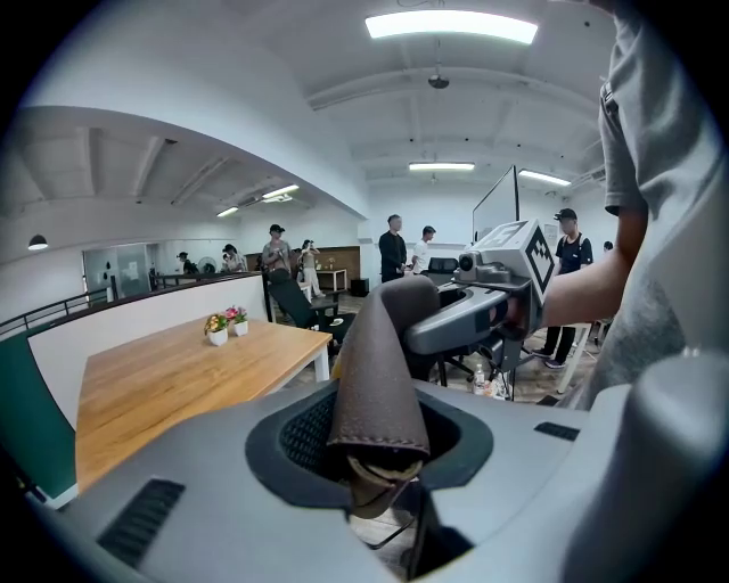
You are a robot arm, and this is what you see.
**Along the viewing direction, how far away is pixel (207, 270)?
Options: 6.96 m | 3.93 m | 1.25 m | 2.22 m**
2.22 m

**Seen from the camera, which is farther off, pixel (309, 309) or pixel (228, 202)?
Options: pixel (309, 309) | pixel (228, 202)**
pixel (228, 202)

**Along the viewing direction, how far away is pixel (212, 302)?
Options: 0.59 m | 1.88 m | 1.05 m**
1.05 m

**Which one is closer up, pixel (501, 329) or pixel (256, 237)?
Options: pixel (256, 237) | pixel (501, 329)**
pixel (501, 329)

